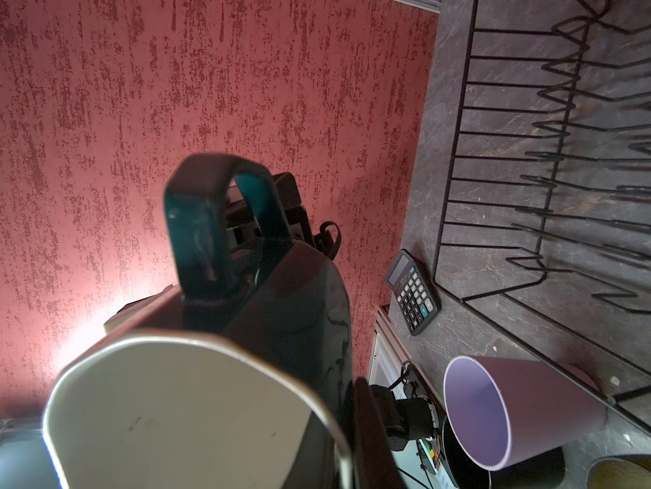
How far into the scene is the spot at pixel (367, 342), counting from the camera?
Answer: 33.4 in
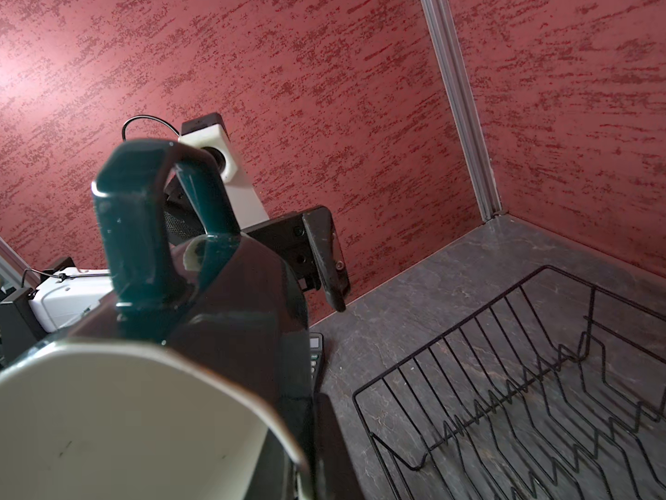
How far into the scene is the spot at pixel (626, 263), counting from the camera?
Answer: 22.3 in
